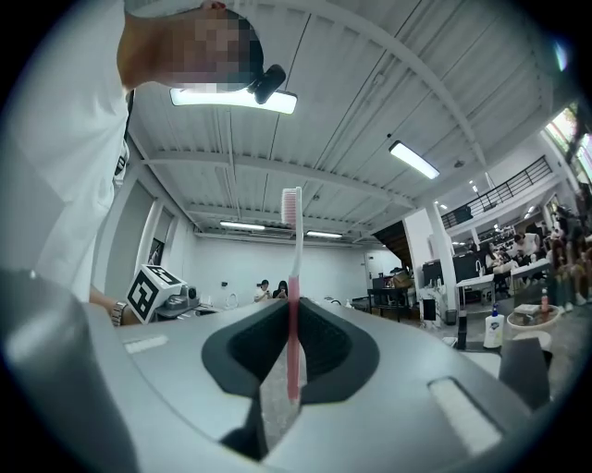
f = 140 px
Please determine how far apart the spot at pixel <203, 269> and the spot at pixel <272, 268> are. Measure in centimeters.
241
Find the distance between the spot at pixel <272, 268> and the camera. Measure in centimeters.
483
Is the camera more than 300 centimeters away from the spot at pixel <197, 273>?
yes
Between the spot at pixel <295, 119> and the spot at pixel <367, 180>, which is nearer the lens?
spot at pixel <295, 119>
